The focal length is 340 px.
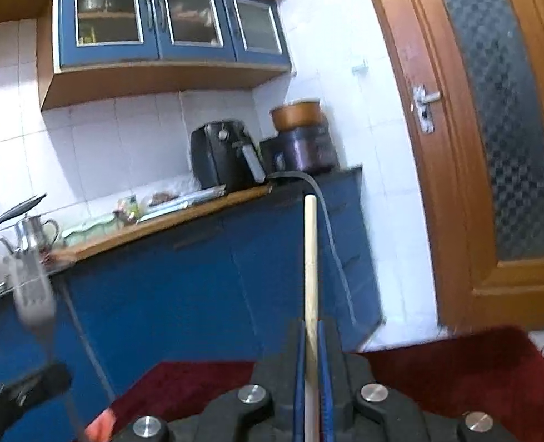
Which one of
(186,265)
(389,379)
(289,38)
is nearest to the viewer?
(389,379)

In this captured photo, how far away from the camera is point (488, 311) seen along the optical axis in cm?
114.8

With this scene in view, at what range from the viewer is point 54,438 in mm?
529

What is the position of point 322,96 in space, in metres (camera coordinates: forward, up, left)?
(1.497, 0.580, -0.224)

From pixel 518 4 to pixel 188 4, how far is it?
4.075 feet

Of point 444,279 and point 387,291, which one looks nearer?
point 444,279

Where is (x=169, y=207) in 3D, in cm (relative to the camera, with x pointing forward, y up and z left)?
(99.5, 4.4, 30.8)

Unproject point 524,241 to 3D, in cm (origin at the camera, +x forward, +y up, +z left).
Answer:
(101.9, -6.2, -94.0)

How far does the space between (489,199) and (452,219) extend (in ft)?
0.56

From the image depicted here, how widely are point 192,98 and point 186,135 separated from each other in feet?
0.62

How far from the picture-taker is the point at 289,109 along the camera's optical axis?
1.38m

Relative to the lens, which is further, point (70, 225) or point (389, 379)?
point (70, 225)

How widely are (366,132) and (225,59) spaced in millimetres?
670

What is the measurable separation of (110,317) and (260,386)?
72.3 centimetres

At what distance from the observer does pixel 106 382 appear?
2.144ft

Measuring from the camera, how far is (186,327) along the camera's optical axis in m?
0.82

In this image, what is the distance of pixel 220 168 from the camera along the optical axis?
119.7 centimetres

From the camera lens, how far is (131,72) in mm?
1026

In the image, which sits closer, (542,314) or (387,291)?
(542,314)

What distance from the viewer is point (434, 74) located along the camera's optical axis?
41.94 inches

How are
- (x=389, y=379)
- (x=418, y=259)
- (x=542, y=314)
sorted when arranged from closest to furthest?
(x=389, y=379), (x=542, y=314), (x=418, y=259)

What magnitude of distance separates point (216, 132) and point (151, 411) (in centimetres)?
99.9

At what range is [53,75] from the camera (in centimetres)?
80.0
